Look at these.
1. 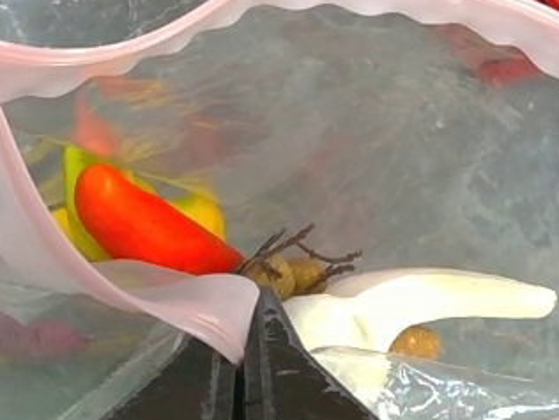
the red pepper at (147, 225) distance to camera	0.212 m
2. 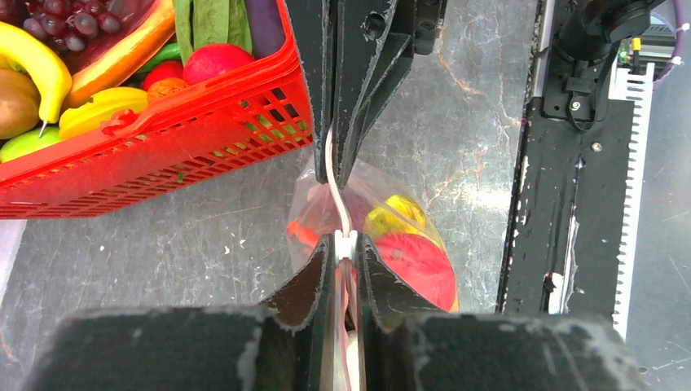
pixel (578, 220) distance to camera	0.403 m
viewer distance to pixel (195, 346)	0.031 m
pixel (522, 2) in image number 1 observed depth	0.179 m
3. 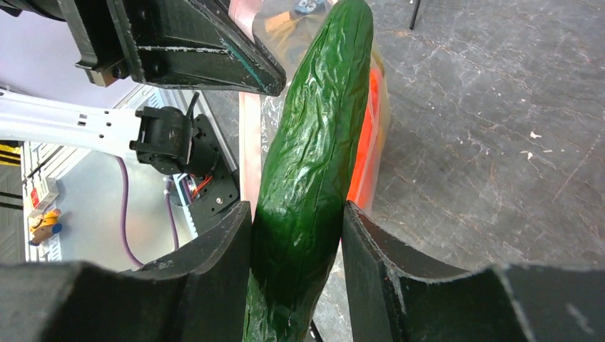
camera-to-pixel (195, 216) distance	0.530 m
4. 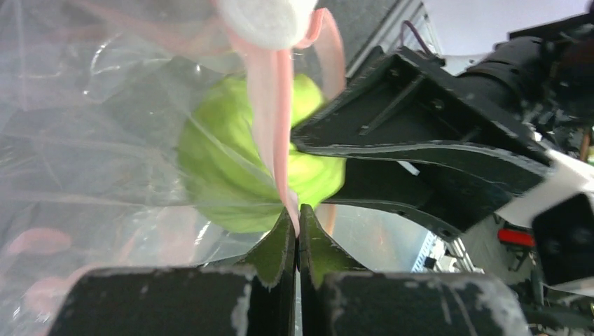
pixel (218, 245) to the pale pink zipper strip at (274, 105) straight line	0.296 m
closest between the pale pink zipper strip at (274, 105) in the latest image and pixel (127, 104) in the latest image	The pale pink zipper strip at (274, 105) in the latest image
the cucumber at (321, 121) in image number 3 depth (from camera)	0.129 m
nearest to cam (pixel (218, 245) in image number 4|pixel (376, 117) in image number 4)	Pixel (376, 117) in image number 4
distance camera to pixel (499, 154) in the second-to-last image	0.363 m
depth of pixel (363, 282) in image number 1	0.256 m
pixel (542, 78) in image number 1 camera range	0.195 m
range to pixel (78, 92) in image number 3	0.665 m
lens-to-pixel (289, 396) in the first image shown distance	0.092 m
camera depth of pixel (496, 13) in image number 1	0.179 m
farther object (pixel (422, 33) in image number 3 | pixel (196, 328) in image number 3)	Pixel (422, 33) in image number 3
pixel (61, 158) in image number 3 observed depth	0.768 m
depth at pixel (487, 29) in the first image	0.184 m
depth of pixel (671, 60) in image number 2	0.409 m
